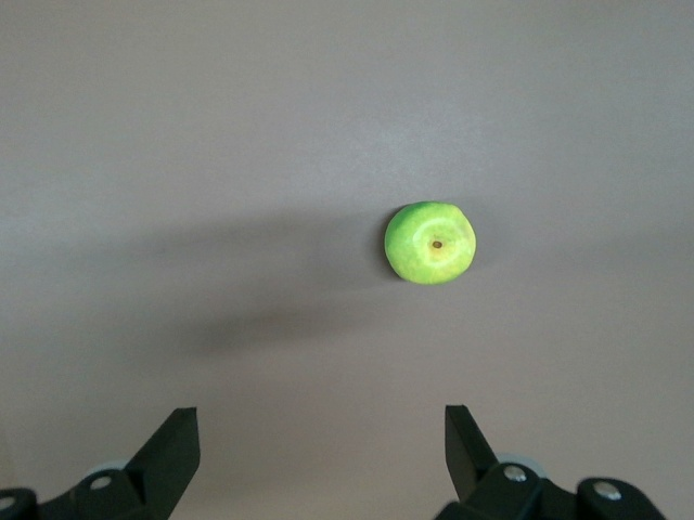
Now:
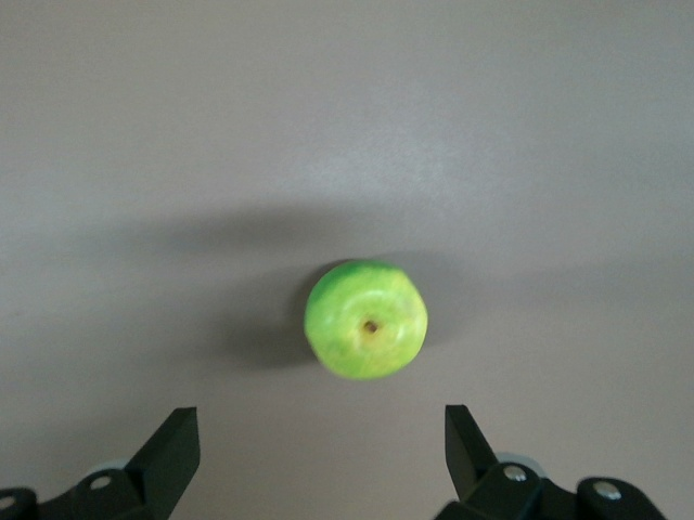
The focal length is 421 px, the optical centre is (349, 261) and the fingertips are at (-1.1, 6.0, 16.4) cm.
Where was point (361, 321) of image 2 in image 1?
[430, 240]
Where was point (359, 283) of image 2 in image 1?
[429, 212]
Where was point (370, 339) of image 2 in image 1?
[437, 253]
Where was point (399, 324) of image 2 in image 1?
[458, 241]
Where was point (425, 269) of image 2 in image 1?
[468, 211]
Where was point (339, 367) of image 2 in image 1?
[415, 275]
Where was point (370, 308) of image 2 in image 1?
[437, 230]
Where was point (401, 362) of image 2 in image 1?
[459, 269]
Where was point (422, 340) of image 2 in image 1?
[472, 256]
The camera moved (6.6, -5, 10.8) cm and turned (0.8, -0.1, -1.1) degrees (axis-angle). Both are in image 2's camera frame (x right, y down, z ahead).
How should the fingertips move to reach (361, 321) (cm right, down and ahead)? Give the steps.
In image 1: (430, 240)
Lens distortion: small
Corrected for the turn = (430, 240) rotated by (-0.8, 0.1, 1.1) degrees = (431, 247)
Shift in y = 247 − 321 = -74 px
Pixels from centre = 247 − 261 = -14 px
Depth = (focal length × move down − pixels from centre × move ahead) ÷ shift = (421 × (-5) − (-14) × 10.8) ÷ (-74) = (-2105 − (-151.2)) ÷ (-74) = -1953.8 ÷ (-74) = 26.4 cm
Right of the camera = (x − centre x) × depth ÷ focal length = (361 − 349) × 26.4 ÷ 421 = 0.8 cm
Down from the camera = (y − centre y) × depth ÷ focal length = (321 − 261) × 26.4 ÷ 421 = 3.8 cm
Offset = (right, down, depth) − fingertips = (0.8, 3.8, 26.4) − (-1.1, 6.0, 16.4) = (1.9, -2.2, 10.0) cm
Is that point where the fingertips would close? no
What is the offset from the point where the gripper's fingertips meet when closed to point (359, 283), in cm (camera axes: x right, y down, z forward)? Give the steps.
In image 1: (429, 212)
Lens distortion: small
Corrected for the turn = (429, 212) rotated by (-0.8, 0.1, 1.1) degrees = (431, 219)
Shift in x = 431 − 359 = 72 px
Pixels from centre = 431 − 349 = 82 px
Depth = (focal length × move right − pixels from centre × move ahead) ÷ shift = (421 × 6.6 − 82 × 10.8) ÷ 72 = (2778.6 − 885.6) ÷ 72 = 1893 ÷ 72 = 26.3 cm
Right of the camera = (x − centre x) × depth ÷ focal length = (359 − 349) × 26.3 ÷ 421 = 0.6 cm
Down from the camera = (y − centre y) × depth ÷ focal length = (283 − 261) × 26.3 ÷ 421 = 1.4 cm
Offset = (right, down, depth) − fingertips = (0.6, 1.4, 26.3) − (-1.1, 6.0, 16.4) = (1.7, -4.6, 9.9) cm
Is that point where the fingertips would close? no
